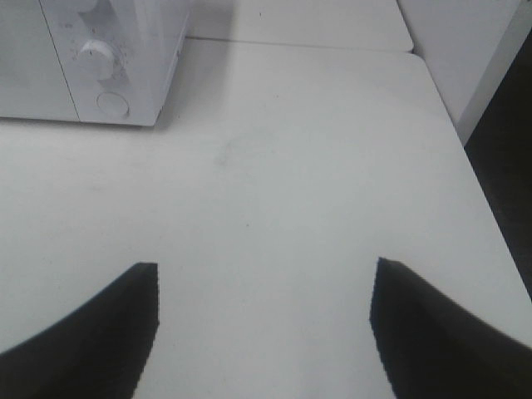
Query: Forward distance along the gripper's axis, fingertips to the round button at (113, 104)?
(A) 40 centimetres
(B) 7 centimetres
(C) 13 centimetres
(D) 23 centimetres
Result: A
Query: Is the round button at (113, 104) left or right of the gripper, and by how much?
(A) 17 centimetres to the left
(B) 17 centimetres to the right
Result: A
